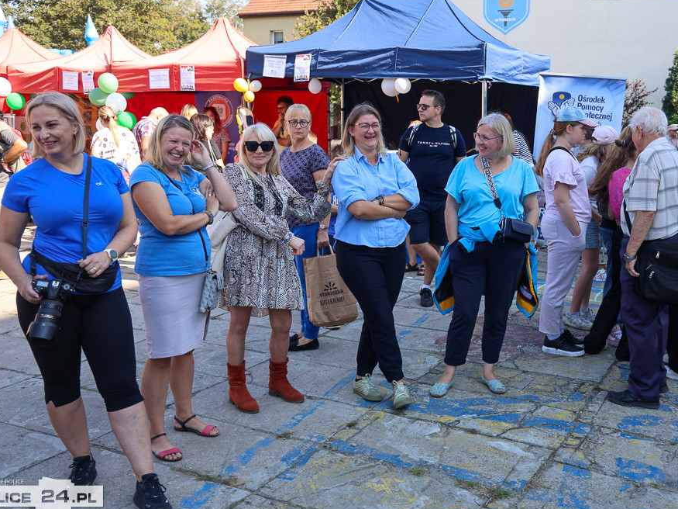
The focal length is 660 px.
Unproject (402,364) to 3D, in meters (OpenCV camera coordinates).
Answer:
(0.43, 0.75, 4.46)

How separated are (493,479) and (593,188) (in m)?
2.70

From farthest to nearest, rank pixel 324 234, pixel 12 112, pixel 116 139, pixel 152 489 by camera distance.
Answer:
pixel 12 112
pixel 116 139
pixel 324 234
pixel 152 489

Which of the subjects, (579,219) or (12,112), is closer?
(579,219)

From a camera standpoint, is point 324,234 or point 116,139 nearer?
point 324,234

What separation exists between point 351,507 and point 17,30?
1560cm

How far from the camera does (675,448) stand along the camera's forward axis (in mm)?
3309

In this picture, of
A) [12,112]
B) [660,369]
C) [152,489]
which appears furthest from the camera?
[12,112]

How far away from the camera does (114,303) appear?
276cm

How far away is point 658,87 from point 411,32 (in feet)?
47.5

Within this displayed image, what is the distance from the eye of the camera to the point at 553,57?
69.4 feet

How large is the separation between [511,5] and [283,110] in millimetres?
16168

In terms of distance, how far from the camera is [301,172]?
4497 mm

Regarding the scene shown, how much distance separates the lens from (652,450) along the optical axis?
3.28 metres

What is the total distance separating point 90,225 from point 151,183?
1.34 ft

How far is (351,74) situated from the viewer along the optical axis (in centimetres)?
892

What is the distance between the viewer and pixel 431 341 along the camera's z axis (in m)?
5.14

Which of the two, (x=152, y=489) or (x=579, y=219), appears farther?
(x=579, y=219)

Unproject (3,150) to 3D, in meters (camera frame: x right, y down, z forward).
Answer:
(-3.71, -1.15, 7.34)

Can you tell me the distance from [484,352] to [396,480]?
1.37 meters

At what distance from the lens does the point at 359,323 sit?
5.64m

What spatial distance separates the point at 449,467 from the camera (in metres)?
3.13

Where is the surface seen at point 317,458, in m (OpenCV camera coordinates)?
(-0.11, 1.00, 3.22)
